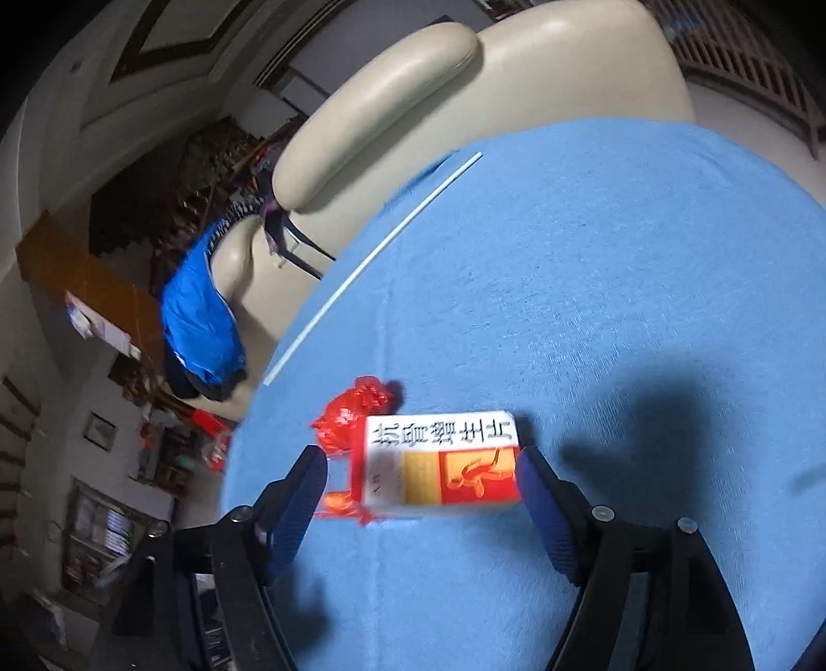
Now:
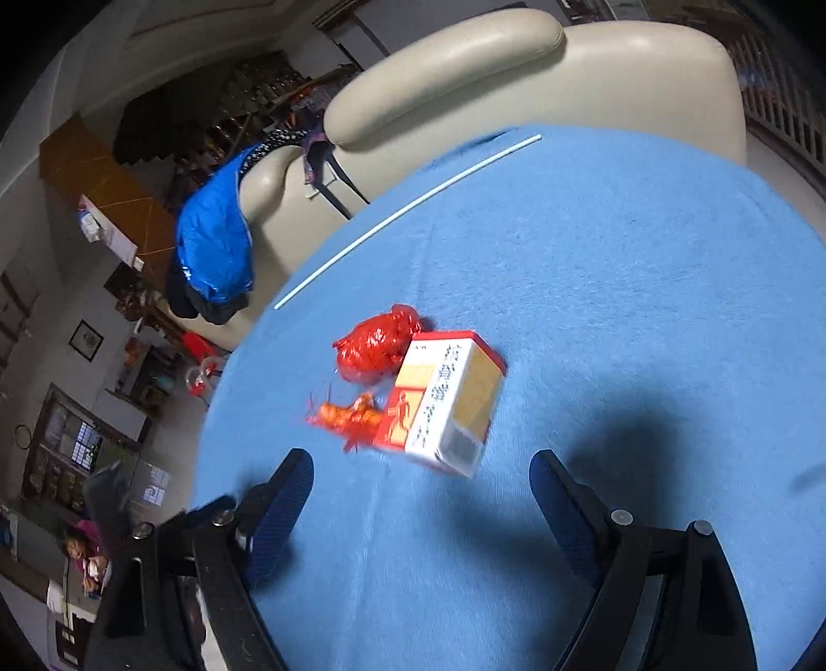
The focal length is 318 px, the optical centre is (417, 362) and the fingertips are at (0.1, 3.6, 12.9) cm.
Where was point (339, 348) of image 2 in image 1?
[318, 428]
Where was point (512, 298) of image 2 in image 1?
[471, 345]
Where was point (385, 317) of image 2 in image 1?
[350, 393]
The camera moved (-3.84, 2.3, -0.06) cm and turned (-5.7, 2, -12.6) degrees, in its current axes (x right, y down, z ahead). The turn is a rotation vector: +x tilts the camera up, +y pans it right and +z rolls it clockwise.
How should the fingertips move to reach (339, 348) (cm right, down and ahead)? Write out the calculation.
Match in image 1: (318, 428)
Lens distortion: too large to triangulate
Depth ≈ 27.4 cm
Right of the camera = (x - centre x) · depth / focal length = (339 - 417) · 27.4 / 318 = -6.7 cm
Down from the camera = (y - centre y) · depth / focal length = (348 - 362) · 27.4 / 318 = -1.2 cm
From the fingertips = (right, down, depth) - fingertips = (-6.7, -1.2, 27.4) - (0.1, 3.6, 12.9) = (-6.8, -4.8, 14.5) cm
Is that point where the fingertips would close? no
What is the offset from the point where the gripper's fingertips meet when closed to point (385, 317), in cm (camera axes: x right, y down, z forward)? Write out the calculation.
Match in image 1: (350, 393)
Lens distortion: small
Without the rotation = (350, 393) rotated by (5.7, -2, 12.6) degrees = (337, 345)
Shift in x = 337 - 385 = -48 px
Pixels from centre = 337 - 417 = -80 px
Depth = (focal length · move right - pixels from centre · move ahead) / shift = (318 · (-3.84) - (-80) · (-0.06)) / (-48) = (-1221.12 - 4.8) / (-48) = -1225.92 / (-48) = 25.5 cm
Right of the camera = (x - centre x) · depth / focal length = (385 - 417) · 25.5 / 318 = -2.6 cm
Down from the camera = (y - centre y) · depth / focal length = (317 - 362) · 25.5 / 318 = -3.6 cm
From the fingertips = (right, down, depth) - fingertips = (-2.6, -3.6, 25.5) - (0.1, 3.6, 12.9) = (-2.7, -7.2, 12.6) cm
Is that point where the fingertips would close? no
